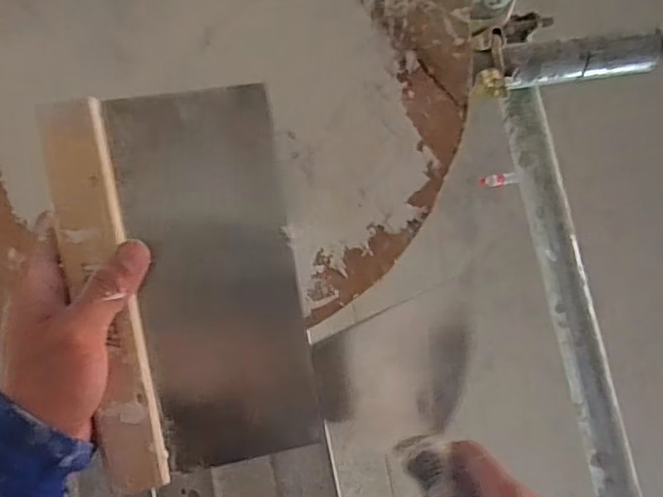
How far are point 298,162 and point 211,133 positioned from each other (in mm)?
226

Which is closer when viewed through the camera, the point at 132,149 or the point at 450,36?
the point at 132,149

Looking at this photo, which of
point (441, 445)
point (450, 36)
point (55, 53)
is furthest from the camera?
point (450, 36)

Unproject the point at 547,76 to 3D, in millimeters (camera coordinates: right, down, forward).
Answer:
(245, -194, 696)

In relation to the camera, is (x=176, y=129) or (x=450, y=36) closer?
(x=176, y=129)

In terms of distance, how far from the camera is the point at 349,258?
0.522 metres

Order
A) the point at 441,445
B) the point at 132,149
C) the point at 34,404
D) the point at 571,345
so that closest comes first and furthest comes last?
the point at 34,404 → the point at 132,149 → the point at 441,445 → the point at 571,345

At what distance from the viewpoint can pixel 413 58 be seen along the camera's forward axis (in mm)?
574

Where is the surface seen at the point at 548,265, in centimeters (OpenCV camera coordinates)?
(25.3, 2.2, 69.6)

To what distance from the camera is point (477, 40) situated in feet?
2.115

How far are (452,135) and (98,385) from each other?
0.407 meters

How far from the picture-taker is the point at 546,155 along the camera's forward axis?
70.6 cm

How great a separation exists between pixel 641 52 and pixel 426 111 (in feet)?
1.024

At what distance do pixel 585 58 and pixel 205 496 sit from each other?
602mm

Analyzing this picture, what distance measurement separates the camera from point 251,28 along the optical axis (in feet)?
1.812

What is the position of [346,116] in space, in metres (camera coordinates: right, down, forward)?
(0.013, -0.121, 0.554)

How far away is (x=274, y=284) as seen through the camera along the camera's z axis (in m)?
0.317

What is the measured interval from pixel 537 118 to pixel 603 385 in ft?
1.048

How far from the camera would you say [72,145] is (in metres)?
0.286

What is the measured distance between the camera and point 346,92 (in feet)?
1.837

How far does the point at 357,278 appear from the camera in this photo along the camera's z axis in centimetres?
51.8

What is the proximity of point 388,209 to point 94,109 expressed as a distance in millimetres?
300

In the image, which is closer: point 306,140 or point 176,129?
point 176,129
